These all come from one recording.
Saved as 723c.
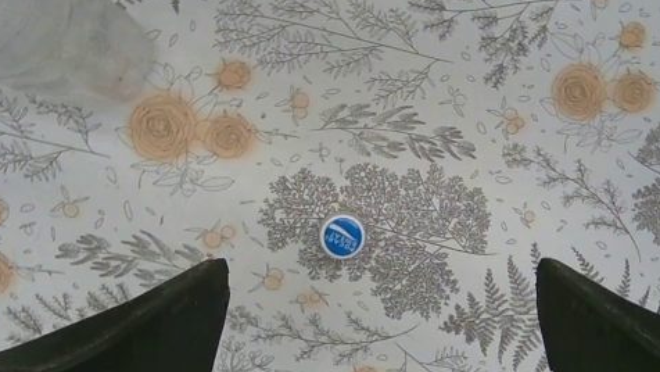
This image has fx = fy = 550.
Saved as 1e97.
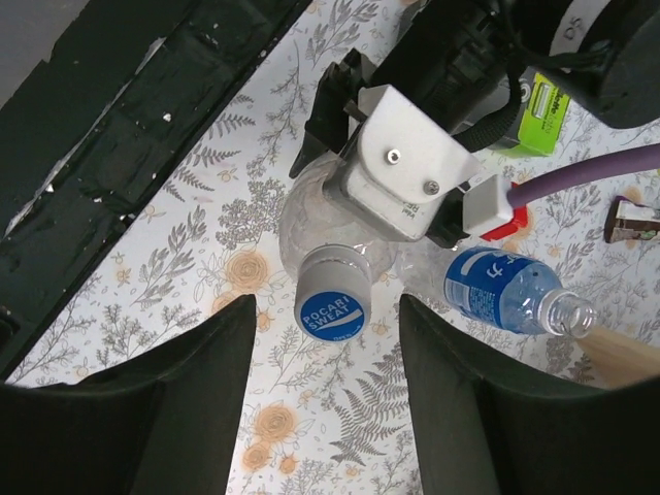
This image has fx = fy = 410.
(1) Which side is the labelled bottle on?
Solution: right
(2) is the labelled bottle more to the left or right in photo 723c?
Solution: left
